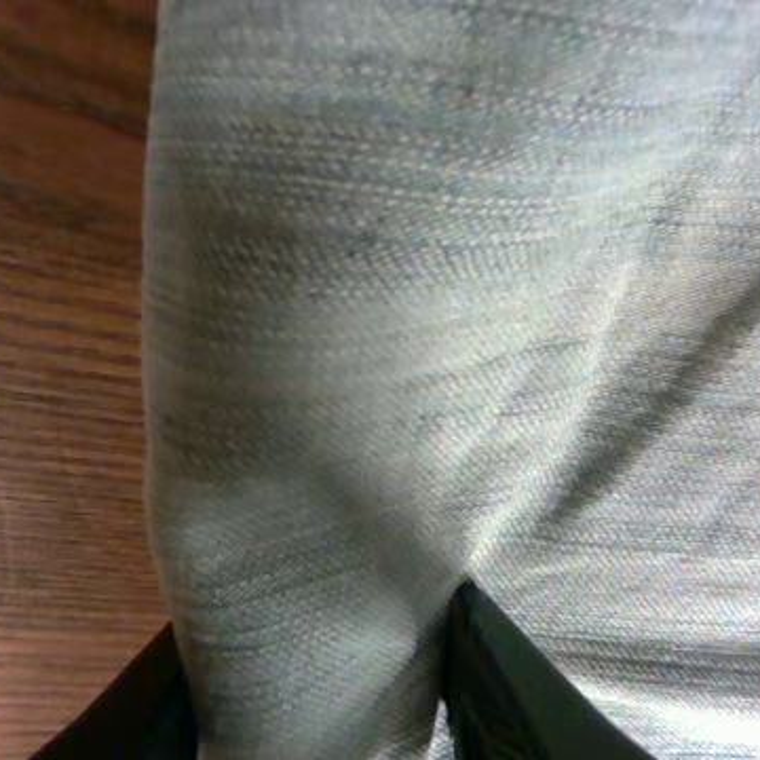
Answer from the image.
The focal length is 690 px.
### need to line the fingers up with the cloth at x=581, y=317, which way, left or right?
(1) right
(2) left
1

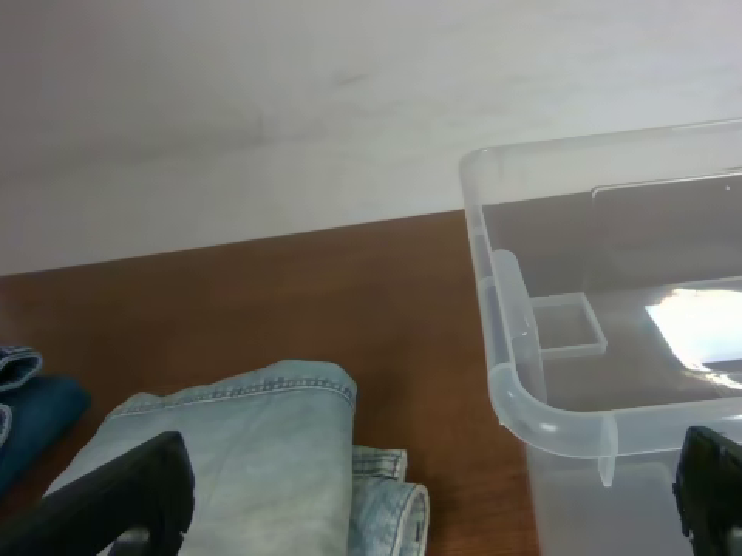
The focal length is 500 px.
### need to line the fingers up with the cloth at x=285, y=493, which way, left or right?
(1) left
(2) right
1

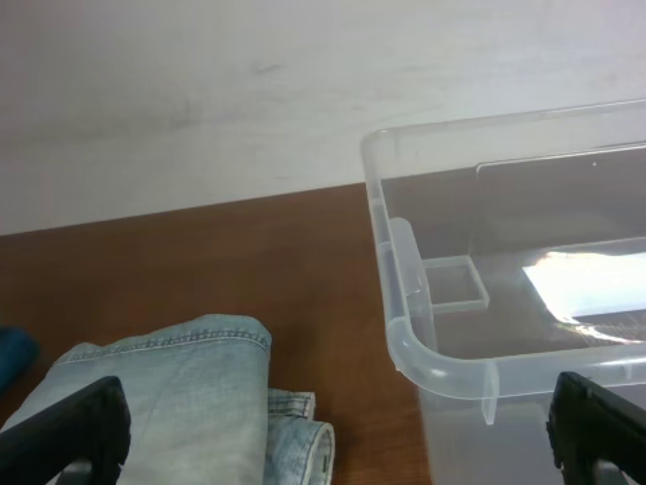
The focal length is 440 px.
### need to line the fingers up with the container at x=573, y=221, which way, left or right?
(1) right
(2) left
1

